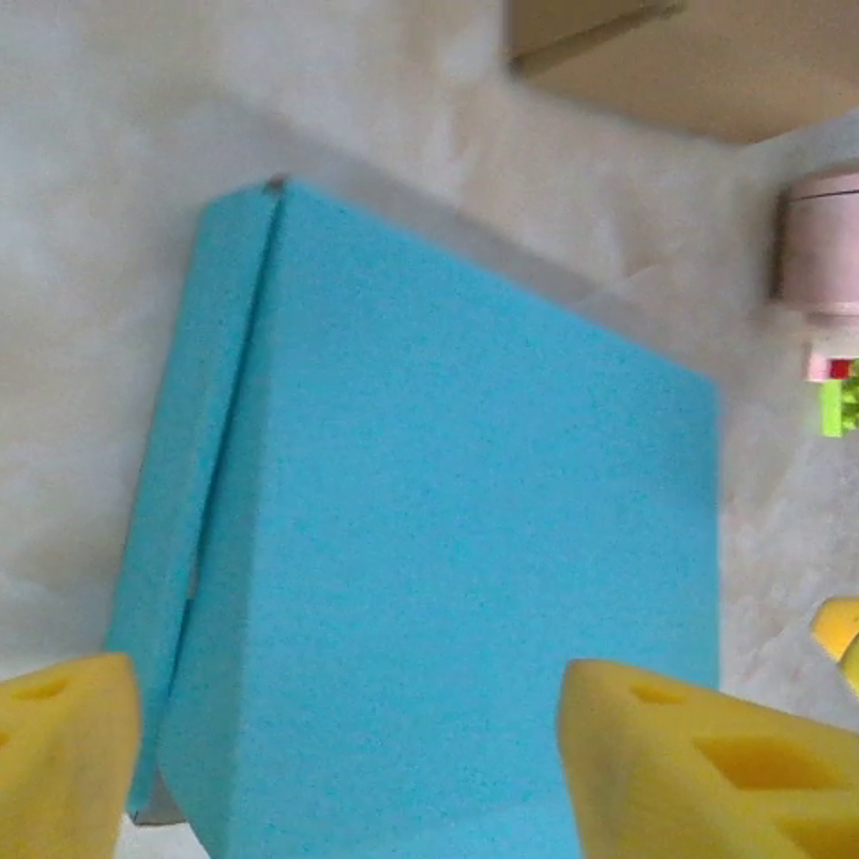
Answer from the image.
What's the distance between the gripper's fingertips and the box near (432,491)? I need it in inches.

2.8 in

